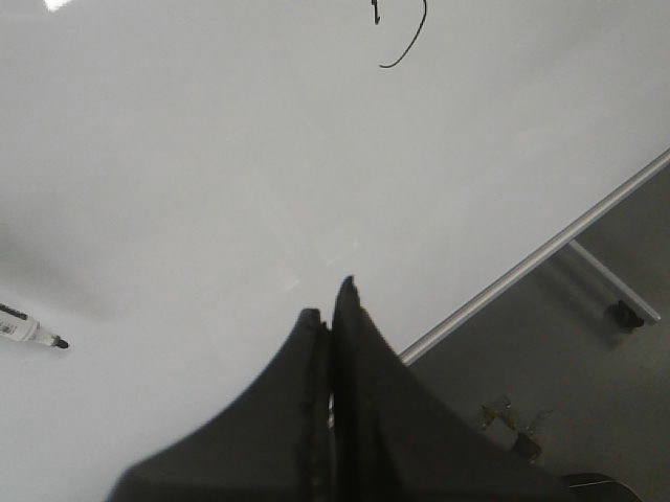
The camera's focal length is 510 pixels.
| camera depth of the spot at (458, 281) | 472 millimetres |
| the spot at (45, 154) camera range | 283 millimetres |
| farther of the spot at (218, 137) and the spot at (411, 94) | the spot at (411, 94) |
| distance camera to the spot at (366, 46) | 354 millimetres |
